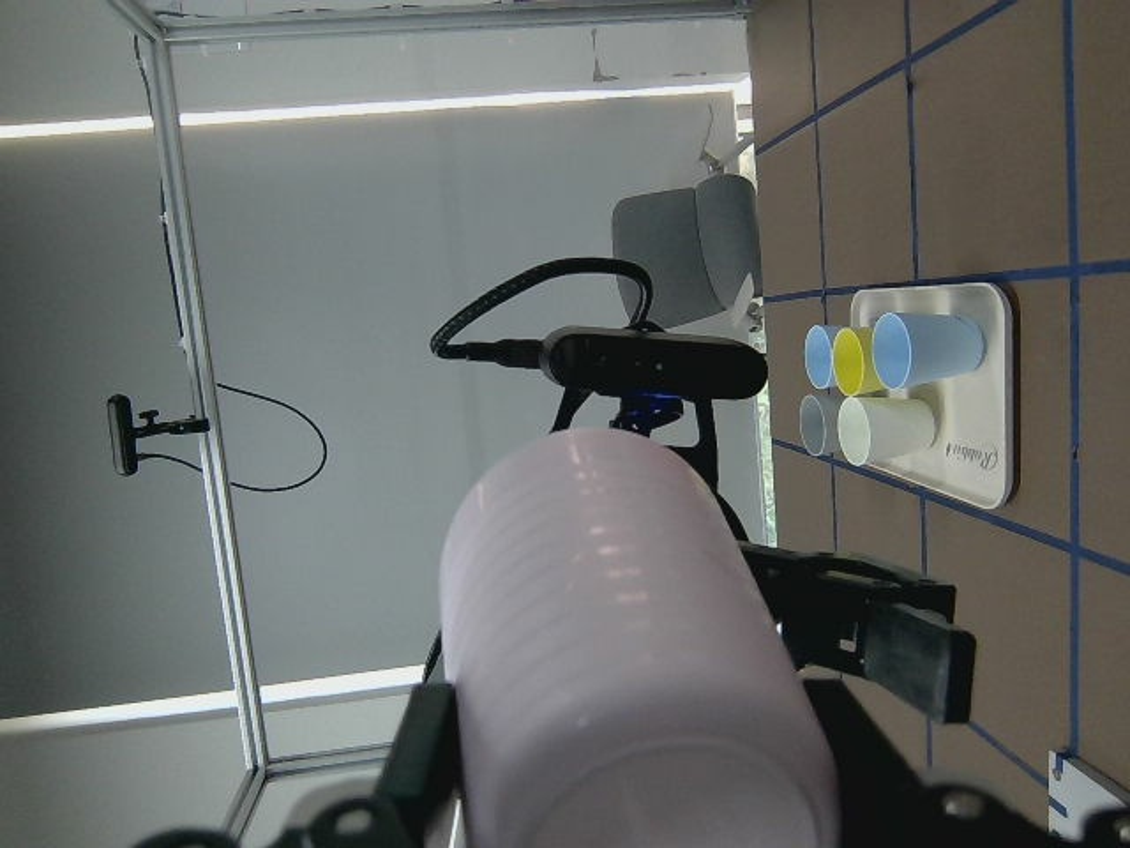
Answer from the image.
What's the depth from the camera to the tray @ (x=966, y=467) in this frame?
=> 85.0cm
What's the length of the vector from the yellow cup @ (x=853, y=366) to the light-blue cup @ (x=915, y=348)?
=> 12.8cm
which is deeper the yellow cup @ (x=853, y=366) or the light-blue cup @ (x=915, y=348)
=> the yellow cup
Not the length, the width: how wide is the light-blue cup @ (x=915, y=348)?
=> 6.3cm
